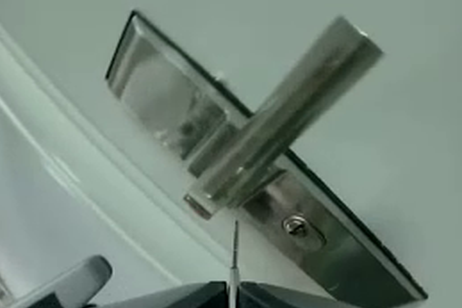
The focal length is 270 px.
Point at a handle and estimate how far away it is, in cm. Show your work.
Pixel: (284, 120)
Edge pixels: (262, 103), (297, 136)
Size in the image = √((297 − 262)² + (136 − 103)²) = 48 px
True size ≈ 2.0 cm
Depth = focal length × true size ÷ size in the image = 270 × 2.0 ÷ 48 = 11.2 cm
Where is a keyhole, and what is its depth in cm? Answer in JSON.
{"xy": [293, 226], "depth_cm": 20.6}
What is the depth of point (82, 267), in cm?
17.4
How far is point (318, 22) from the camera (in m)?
0.13
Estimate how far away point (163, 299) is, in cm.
8.8
